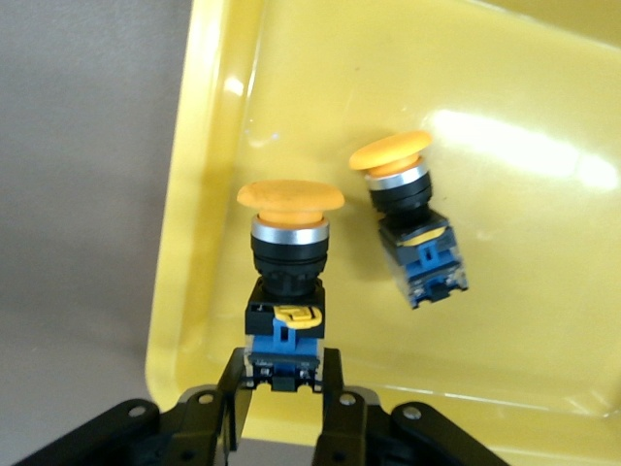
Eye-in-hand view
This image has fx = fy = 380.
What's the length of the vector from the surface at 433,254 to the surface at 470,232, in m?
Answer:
roughly 0.049 metres
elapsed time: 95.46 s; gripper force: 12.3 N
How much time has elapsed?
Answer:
95.46 s
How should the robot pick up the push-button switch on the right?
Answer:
Turn the gripper to match its tilt and grasp it gently around its body.
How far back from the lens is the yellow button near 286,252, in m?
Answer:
roughly 0.132 metres
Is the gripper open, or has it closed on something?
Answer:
Closed on a switch's base
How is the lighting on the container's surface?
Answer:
Bright, with some glare
